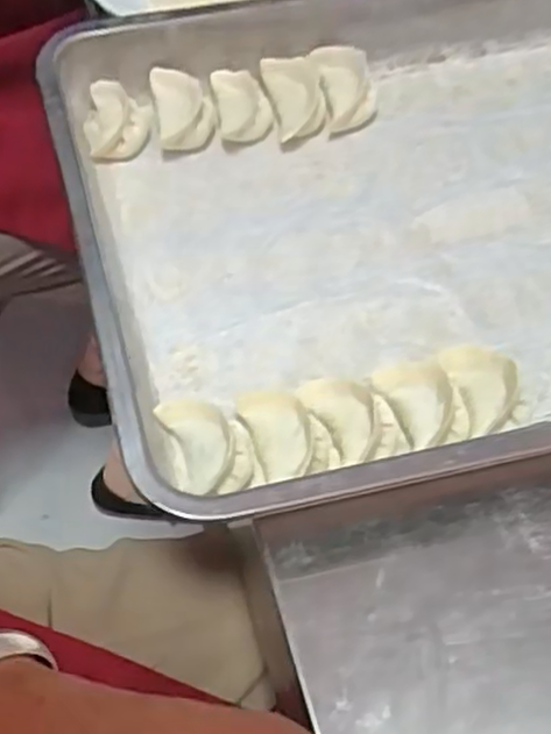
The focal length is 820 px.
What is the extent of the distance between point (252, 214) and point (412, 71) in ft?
0.55

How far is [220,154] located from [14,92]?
0.23 meters

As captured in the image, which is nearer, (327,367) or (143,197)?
(327,367)

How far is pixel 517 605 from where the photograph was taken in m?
0.38

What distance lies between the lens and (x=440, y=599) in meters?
0.38

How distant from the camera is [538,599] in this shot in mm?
388

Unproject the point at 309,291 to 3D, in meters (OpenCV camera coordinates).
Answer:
(0.017, -0.040, 0.485)

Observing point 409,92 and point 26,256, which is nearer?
point 409,92

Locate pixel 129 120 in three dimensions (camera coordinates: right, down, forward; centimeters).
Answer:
(-9.2, -14.7, 52.9)

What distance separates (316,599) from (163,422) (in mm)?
114

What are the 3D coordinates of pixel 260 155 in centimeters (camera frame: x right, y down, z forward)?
(-1.3, -13.0, 55.3)

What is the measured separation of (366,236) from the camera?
0.52m

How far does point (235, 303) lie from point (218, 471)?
0.12m

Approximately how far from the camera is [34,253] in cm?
66.6

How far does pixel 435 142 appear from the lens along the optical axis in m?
0.58

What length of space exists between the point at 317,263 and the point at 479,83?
20.7 cm

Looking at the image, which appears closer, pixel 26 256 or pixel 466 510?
pixel 466 510

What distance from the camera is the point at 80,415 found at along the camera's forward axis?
3.571ft

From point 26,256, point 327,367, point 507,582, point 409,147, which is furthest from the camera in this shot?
point 26,256

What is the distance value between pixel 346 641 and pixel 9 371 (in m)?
0.96

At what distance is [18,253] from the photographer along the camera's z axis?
2.167 feet

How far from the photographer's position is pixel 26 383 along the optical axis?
1.22 metres

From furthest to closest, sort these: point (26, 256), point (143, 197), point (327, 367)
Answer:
point (26, 256) → point (143, 197) → point (327, 367)
